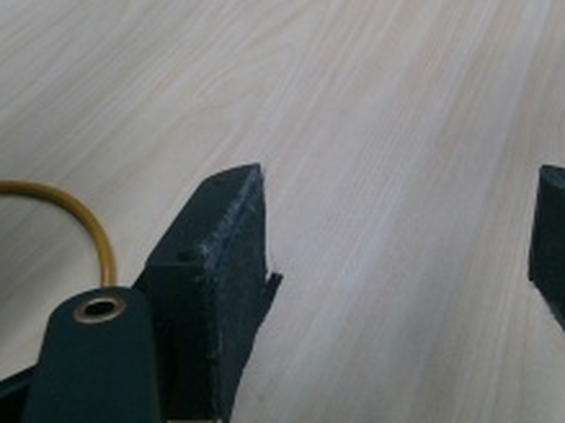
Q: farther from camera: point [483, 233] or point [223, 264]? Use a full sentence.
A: Of point [483, 233] and point [223, 264], the more distant from the viewpoint is point [483, 233].
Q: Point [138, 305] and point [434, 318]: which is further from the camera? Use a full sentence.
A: Looking at point [138, 305] and point [434, 318], the one further back is point [434, 318].
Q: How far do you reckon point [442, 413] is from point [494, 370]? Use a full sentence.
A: Measured in 3D, the distance from point [442, 413] to point [494, 370] is 2.2 cm.
